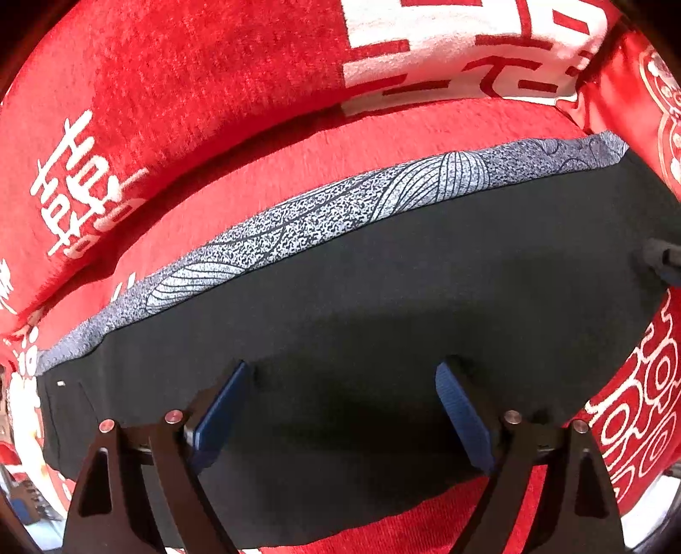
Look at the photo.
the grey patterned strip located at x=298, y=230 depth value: 133 mm
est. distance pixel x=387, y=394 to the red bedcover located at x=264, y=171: 193 mm
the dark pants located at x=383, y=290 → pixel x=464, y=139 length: 143 mm
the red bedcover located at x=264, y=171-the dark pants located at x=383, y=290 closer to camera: the dark pants
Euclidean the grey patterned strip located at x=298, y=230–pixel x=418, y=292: 67 mm
